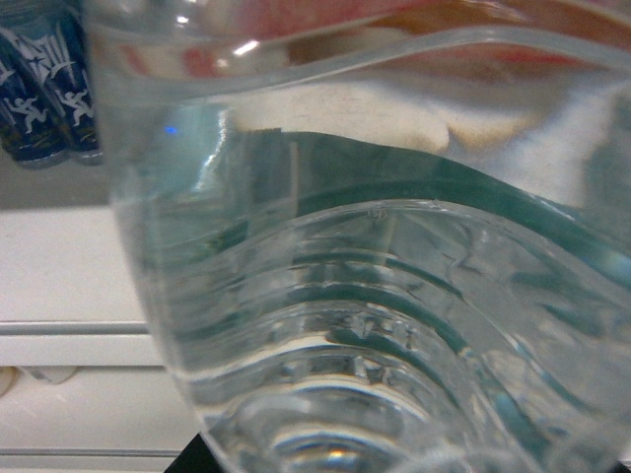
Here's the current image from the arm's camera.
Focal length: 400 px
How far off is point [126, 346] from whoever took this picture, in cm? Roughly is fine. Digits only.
29
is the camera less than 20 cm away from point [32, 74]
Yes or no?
No.
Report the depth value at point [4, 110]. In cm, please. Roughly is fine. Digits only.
39
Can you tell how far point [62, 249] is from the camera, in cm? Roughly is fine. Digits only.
35
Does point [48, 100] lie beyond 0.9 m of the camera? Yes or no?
No.
